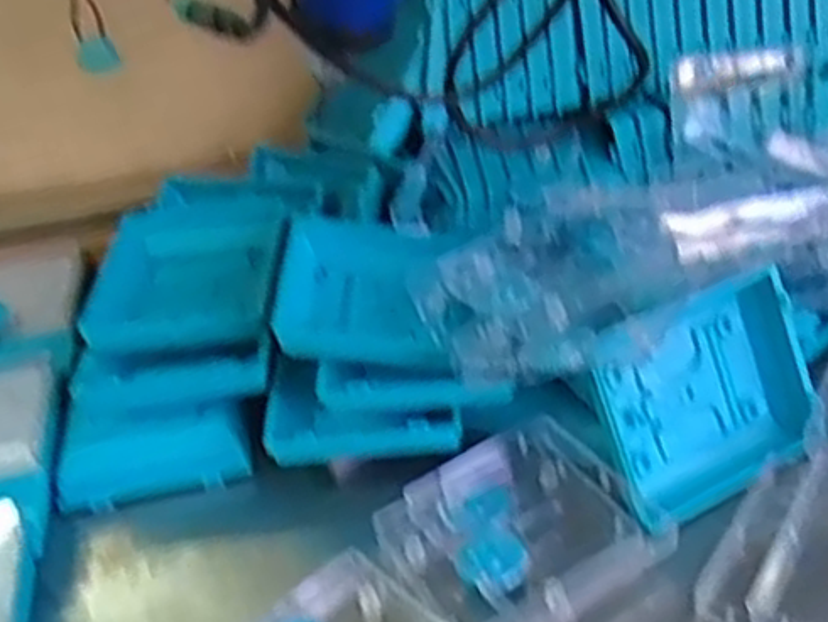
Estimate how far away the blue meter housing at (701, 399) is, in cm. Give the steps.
Edges: (607, 455), (801, 347)
True span ≈ 11.0 cm
Span in the image = √((801 - 607)² + (455 - 347)²) = 222 px
Focal length ≈ 1090 px
Distance = focal length × true span / span in the image = 1090 × 11.0 / 222 = 54.0 cm
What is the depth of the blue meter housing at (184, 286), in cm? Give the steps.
Edges: (86, 346), (289, 211)
True span ≈ 14.0 cm
Span in the image = √((289 - 86)² + (346 - 211)²) = 244 px
Distance = focal length × true span / span in the image = 1090 × 14.0 / 244 = 62.5 cm
